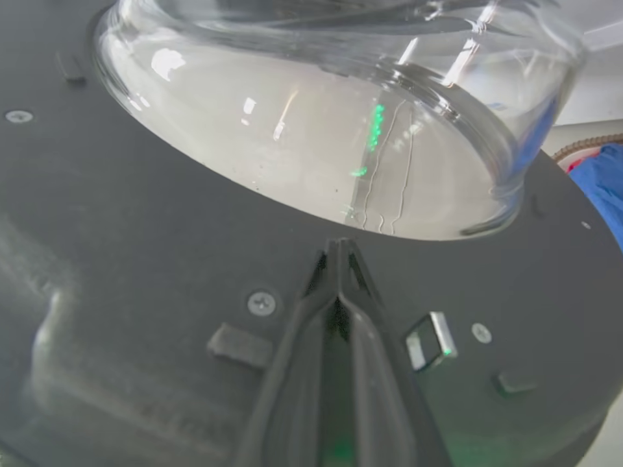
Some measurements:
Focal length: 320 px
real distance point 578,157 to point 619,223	9.2 cm
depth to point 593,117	42.3 cm
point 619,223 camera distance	32.6 cm
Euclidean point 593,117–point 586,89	10.0 cm
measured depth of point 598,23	26.0 cm
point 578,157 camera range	36.3 cm
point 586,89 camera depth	35.5 cm
